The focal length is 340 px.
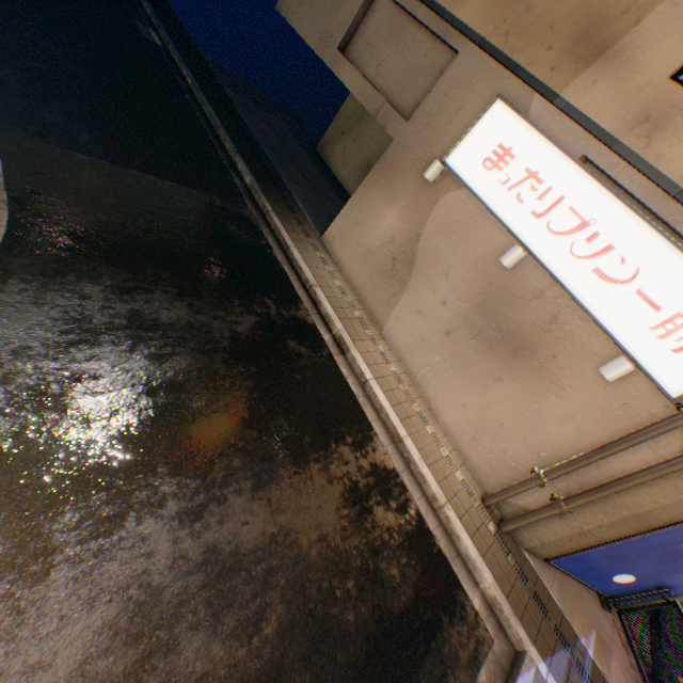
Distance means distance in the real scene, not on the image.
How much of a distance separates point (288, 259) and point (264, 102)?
11933 millimetres

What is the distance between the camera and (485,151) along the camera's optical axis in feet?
23.0

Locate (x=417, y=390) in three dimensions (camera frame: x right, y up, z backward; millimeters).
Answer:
(1870, -1190, -8367)

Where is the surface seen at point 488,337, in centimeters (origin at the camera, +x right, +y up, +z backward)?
(314, 8, -730)

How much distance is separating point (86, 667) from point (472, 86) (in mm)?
10543

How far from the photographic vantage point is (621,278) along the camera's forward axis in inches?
223

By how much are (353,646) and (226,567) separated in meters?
1.85

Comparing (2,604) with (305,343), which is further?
(305,343)

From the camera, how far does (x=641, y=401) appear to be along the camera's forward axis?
572cm

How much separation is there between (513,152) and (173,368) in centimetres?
729

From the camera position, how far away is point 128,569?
3.28 meters

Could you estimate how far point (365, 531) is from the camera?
17.0ft

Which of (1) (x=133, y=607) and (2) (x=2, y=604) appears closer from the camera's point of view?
(2) (x=2, y=604)

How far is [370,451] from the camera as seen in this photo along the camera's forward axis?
633 cm

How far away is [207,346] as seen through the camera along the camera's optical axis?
5.51 meters

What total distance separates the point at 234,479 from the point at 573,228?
6.90 metres

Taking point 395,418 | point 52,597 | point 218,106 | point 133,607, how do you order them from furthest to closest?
point 218,106, point 395,418, point 133,607, point 52,597

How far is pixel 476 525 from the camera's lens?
655cm

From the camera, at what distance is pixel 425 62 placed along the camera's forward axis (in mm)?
8352

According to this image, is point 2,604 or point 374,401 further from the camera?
point 374,401

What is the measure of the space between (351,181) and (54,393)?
14.3 meters

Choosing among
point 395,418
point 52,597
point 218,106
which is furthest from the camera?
point 218,106

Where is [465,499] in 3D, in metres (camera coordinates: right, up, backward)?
(2.49, -3.18, -6.84)
